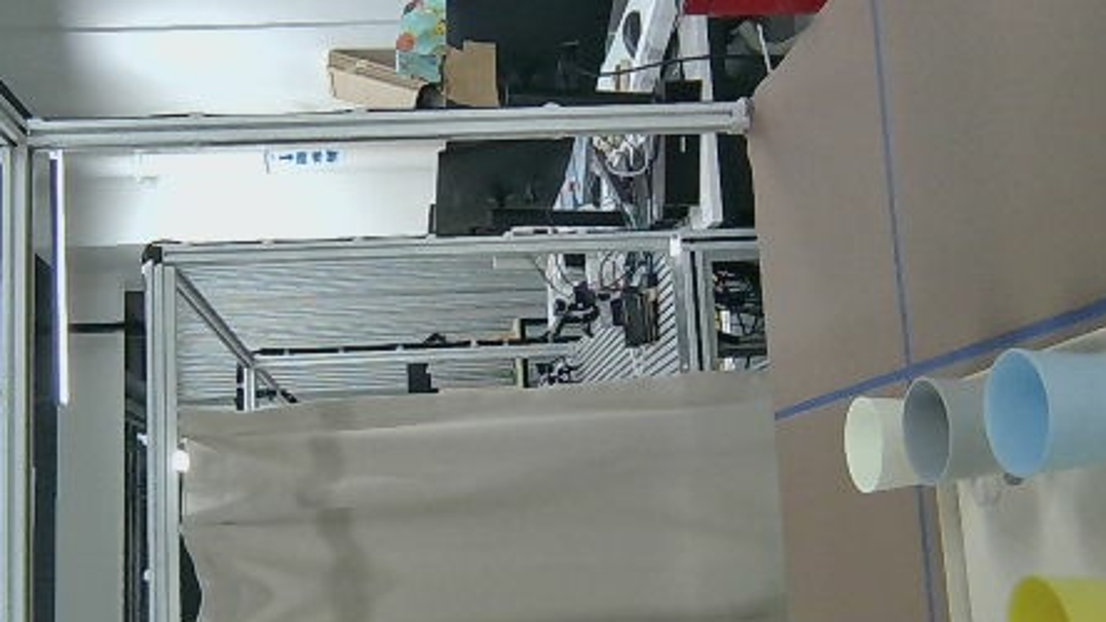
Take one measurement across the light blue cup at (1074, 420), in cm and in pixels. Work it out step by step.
Real span: about 6.5 cm
Endpoints: (1074, 354), (1074, 466)
Span in pixels = 466 - 354 = 112 px
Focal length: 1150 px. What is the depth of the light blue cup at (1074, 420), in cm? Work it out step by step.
Depth = focal length * real span / span in pixels = 1150 * 6.5 / 112 = 66.7 cm
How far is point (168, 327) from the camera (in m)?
1.993
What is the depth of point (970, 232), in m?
0.911
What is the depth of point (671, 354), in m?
2.129
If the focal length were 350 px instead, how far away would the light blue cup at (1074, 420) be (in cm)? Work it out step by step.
Depth = focal length * real span / span in pixels = 350 * 6.5 / 112 = 20.3 cm
